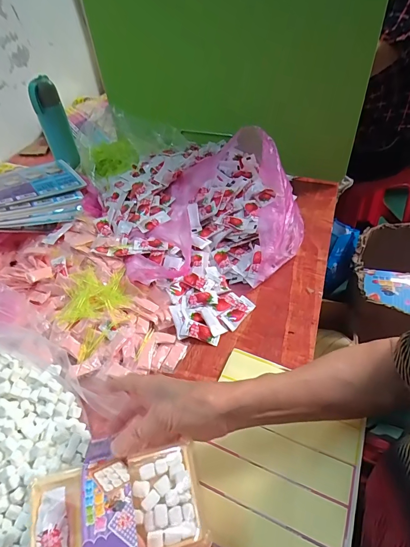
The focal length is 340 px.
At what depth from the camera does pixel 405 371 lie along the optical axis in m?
0.319

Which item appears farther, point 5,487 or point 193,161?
point 193,161

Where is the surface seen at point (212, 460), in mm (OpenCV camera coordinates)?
(8, 202, 363)

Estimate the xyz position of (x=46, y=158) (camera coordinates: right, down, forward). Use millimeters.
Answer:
(-468, -342, 994)

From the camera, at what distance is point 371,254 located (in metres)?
1.193

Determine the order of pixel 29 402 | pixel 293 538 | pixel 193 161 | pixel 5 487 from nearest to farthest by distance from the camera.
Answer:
pixel 293 538 < pixel 5 487 < pixel 29 402 < pixel 193 161

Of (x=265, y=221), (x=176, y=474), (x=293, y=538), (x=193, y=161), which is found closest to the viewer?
(x=176, y=474)

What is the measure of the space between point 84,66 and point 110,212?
98.1 centimetres

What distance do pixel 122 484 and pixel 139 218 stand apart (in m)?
0.431

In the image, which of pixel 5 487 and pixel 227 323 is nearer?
pixel 5 487

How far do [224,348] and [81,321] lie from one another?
211 mm

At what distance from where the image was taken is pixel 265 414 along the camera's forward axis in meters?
0.310

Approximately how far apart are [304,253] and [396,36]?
0.666 meters

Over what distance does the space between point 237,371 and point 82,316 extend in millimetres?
237

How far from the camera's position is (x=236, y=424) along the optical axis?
0.996 feet

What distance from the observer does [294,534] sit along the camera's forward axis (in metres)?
0.318

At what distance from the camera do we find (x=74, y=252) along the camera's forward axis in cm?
56.4

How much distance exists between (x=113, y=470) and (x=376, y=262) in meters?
1.173

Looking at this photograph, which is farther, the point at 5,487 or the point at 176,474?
the point at 5,487

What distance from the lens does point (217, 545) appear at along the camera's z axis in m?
0.315

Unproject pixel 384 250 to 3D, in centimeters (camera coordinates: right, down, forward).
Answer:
(63.2, -8.0, 118.2)

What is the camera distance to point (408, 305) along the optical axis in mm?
994

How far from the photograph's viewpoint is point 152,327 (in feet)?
1.634
